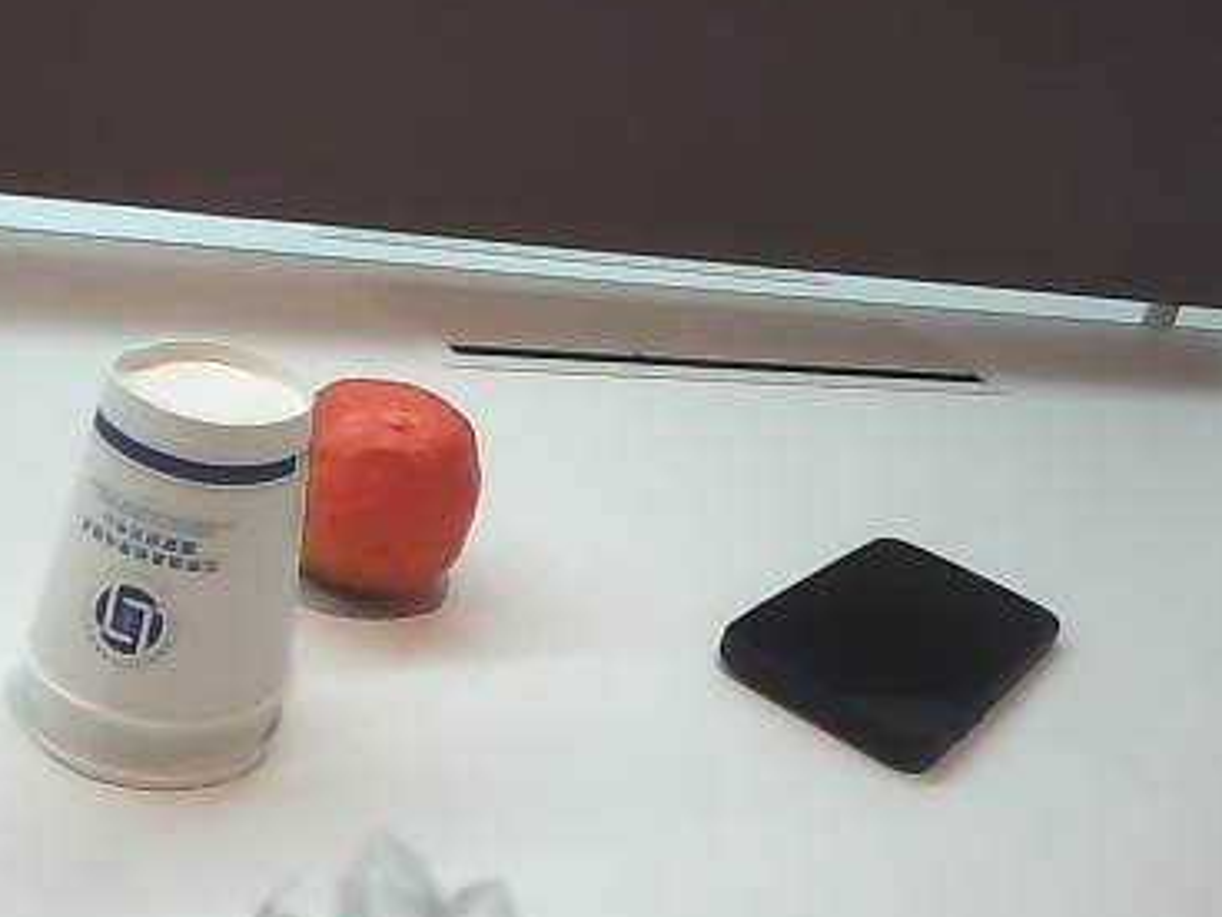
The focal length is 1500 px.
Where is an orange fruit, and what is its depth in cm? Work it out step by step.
Pixel: (393, 450)
Edge pixels: (384, 597), (402, 382)
Size in pixels = √((402 - 384)² + (597 - 382)²) = 216 px
Actual size ≈ 7.1 cm
Depth = focal length · actual size / size in pixels = 1500 · 7.1 / 216 = 49.3 cm
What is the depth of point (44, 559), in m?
0.48
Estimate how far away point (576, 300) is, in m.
0.88
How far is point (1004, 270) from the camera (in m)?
1.07
